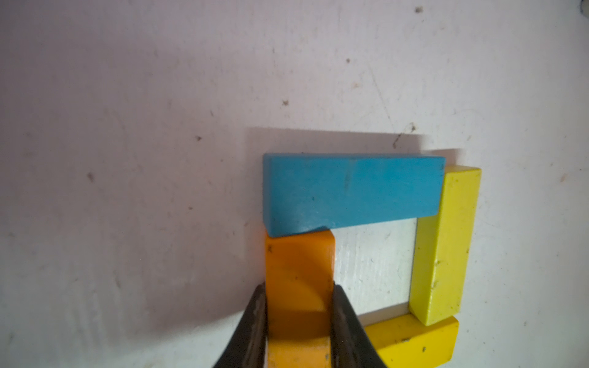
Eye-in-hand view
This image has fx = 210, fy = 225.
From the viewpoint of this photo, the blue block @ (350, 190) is 84 millimetres away.
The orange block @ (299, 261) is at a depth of 81 millimetres.
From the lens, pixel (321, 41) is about 82 millimetres away.
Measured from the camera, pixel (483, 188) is 134 millimetres away.
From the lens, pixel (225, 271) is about 89 millimetres away.
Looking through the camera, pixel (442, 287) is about 121 millimetres away.
